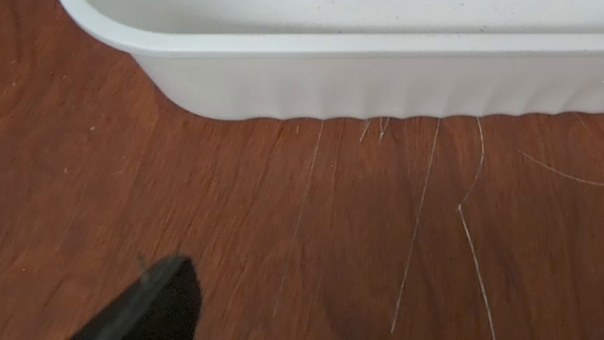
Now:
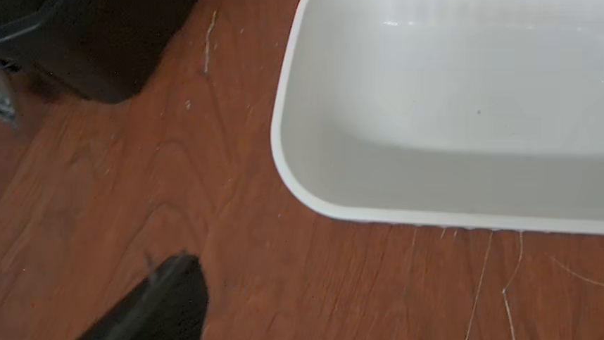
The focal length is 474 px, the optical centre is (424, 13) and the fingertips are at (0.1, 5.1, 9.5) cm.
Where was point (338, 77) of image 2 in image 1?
out of view
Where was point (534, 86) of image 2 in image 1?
out of view
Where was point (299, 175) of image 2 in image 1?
[100, 6]
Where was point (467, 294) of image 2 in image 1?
[401, 217]
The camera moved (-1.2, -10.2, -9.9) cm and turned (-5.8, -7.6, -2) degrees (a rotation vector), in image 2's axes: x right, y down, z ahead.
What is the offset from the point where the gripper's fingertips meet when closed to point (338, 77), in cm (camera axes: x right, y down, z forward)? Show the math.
In image 1: out of view, so can't triangulate
Estimated depth ≈ 34.0 cm
Right of the camera ≈ -6.1 cm
Down from the camera ≈ 4.3 cm
Offset = (right, down, depth) - fingertips = (-6.1, 4.3, 34.0) - (0.1, 5.1, 9.5) = (-6.2, -0.8, 24.5) cm
Between the fingers? no
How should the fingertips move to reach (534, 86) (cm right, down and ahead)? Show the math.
In image 1: out of view, so can't triangulate
Estimated depth ≈ 34.8 cm
Right of the camera ≈ 8.1 cm
Down from the camera ≈ 5.0 cm
Offset = (right, down, depth) - fingertips = (8.1, 5.0, 34.8) - (0.1, 5.1, 9.5) = (8.0, -0.1, 25.3) cm
Between the fingers? no
